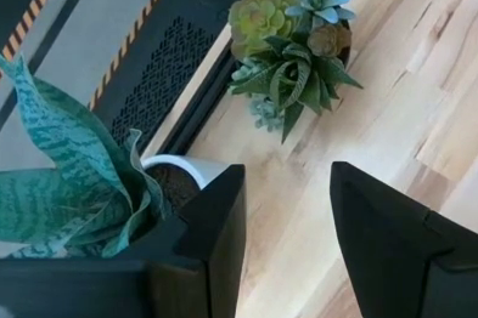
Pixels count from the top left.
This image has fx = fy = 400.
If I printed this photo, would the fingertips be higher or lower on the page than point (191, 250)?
Higher
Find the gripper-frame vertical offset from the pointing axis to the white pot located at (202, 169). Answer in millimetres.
Down 108 millimetres
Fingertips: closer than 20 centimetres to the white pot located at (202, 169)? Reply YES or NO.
NO
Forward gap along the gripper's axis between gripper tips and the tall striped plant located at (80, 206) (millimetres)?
145 millimetres
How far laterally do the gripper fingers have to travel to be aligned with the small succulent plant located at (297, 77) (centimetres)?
Right 2.3 centimetres
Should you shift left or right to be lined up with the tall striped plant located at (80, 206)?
Left
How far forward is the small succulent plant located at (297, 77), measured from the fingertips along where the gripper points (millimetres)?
182 millimetres
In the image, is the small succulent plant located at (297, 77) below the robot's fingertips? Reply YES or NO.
NO
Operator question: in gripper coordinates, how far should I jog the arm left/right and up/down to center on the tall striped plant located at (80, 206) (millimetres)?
Left 133 millimetres / down 105 millimetres
